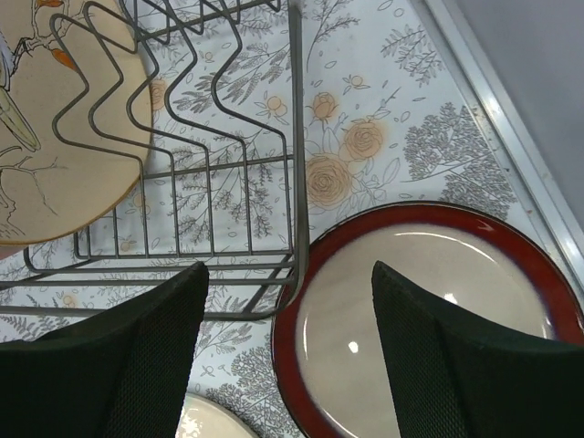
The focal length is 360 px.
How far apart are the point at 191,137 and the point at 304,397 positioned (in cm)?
22.0

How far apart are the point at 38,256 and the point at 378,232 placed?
302mm

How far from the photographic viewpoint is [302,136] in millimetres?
268

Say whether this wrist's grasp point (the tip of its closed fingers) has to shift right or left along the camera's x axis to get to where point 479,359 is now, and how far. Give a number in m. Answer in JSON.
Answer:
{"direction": "right", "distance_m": 0.035}

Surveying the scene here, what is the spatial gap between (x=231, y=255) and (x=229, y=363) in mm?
88

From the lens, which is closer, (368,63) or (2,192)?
(2,192)

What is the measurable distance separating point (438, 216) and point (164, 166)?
0.706ft

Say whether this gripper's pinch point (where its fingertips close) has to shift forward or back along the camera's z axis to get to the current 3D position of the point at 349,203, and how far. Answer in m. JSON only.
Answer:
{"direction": "forward", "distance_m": 0.117}

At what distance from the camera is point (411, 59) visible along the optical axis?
0.254 meters

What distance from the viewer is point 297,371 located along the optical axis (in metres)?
0.265

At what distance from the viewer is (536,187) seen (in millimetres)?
246

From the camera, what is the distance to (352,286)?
262mm

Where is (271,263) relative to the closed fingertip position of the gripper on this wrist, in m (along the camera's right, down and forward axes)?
(-0.015, 0.012, 0.130)

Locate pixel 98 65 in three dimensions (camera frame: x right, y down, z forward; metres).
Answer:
(-0.154, -0.125, 0.280)

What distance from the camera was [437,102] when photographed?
252 millimetres

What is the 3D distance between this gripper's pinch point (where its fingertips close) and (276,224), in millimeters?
131

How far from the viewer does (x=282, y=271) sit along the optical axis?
0.279m

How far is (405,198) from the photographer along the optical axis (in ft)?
0.848

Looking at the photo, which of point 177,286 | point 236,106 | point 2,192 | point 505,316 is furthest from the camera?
point 236,106

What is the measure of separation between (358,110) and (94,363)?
0.789 ft

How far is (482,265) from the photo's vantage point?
23.8 cm

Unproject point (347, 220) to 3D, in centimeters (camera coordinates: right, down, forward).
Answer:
(3.8, -0.2, 24.8)

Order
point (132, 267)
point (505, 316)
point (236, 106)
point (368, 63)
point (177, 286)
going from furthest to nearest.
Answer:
point (132, 267) → point (236, 106) → point (368, 63) → point (505, 316) → point (177, 286)

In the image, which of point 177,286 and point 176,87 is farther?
point 176,87

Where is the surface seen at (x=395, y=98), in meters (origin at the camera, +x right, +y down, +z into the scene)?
(0.074, -0.090, 0.257)

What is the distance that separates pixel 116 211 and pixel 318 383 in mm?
219

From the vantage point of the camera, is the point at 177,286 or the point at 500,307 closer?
the point at 177,286
